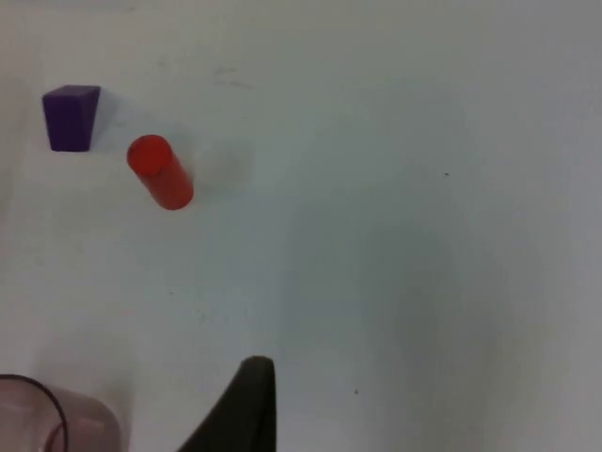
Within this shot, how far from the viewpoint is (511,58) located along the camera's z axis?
17.90 inches

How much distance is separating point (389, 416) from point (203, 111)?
26.4 centimetres

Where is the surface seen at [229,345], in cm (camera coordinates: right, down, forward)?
(-4.7, 6.8, 38.2)

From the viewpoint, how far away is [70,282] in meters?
0.402

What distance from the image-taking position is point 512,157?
42.3 centimetres

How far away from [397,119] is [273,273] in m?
0.154

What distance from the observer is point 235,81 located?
0.458 metres

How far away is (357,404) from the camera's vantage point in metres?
0.364

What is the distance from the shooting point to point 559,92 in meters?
0.442

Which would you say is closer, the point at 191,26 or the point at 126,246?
the point at 126,246

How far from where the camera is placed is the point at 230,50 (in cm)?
46.9

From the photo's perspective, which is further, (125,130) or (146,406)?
(125,130)

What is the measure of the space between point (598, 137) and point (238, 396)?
0.416 metres

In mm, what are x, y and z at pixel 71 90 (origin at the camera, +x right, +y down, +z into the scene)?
(-173, -115, 438)

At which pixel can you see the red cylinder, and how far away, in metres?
(162, 171), 0.368 metres

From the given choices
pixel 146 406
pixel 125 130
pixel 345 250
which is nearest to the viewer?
pixel 146 406

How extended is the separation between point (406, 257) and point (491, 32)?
0.207 m

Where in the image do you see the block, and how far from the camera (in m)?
[71,117], 0.426 m

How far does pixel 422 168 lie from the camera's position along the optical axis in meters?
0.423
